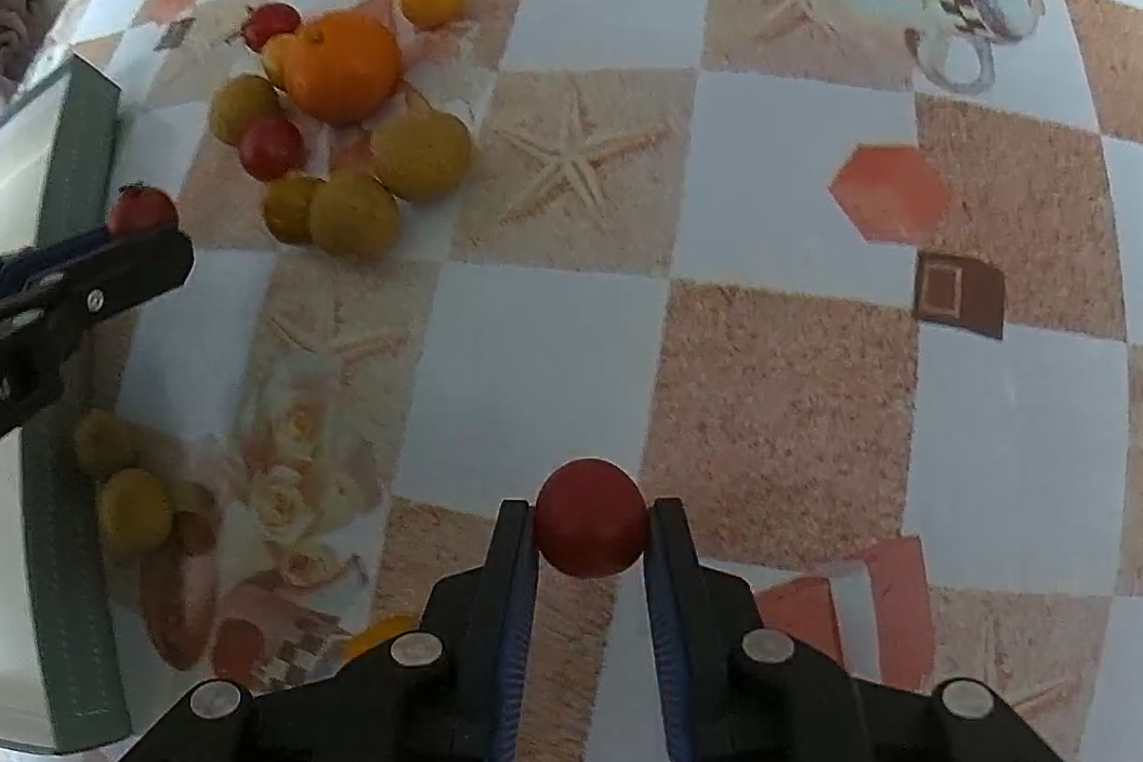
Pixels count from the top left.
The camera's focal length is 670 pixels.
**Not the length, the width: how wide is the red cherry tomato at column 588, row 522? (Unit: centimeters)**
2.0

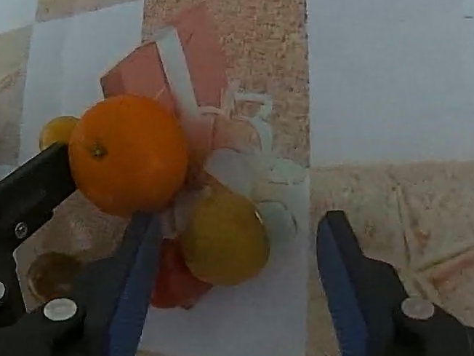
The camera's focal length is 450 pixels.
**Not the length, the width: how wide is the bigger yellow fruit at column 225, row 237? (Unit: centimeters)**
2.5

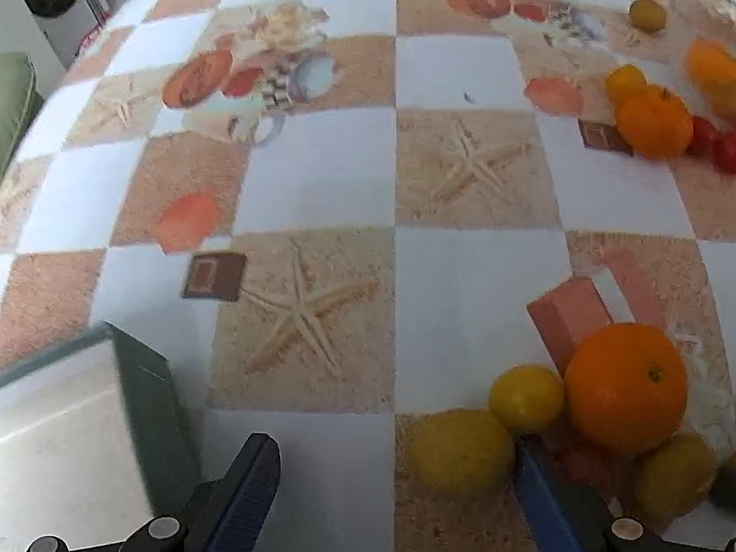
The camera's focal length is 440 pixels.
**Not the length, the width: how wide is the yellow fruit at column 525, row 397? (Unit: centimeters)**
2.0

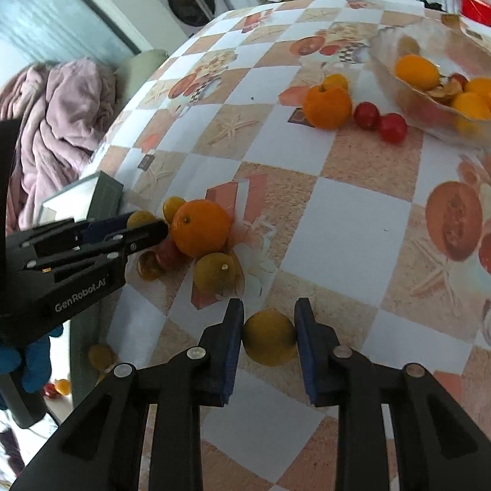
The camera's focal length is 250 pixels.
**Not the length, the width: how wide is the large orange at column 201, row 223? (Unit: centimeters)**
3.8

